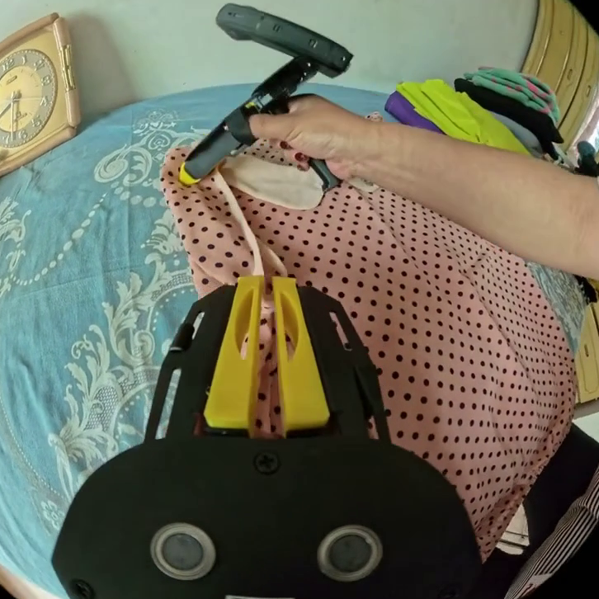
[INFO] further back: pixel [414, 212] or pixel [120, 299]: pixel [414, 212]
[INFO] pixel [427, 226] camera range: 350 millimeters
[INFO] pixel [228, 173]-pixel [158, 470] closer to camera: pixel [158, 470]
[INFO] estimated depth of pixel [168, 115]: 390 millimeters
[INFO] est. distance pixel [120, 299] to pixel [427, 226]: 464 millimeters
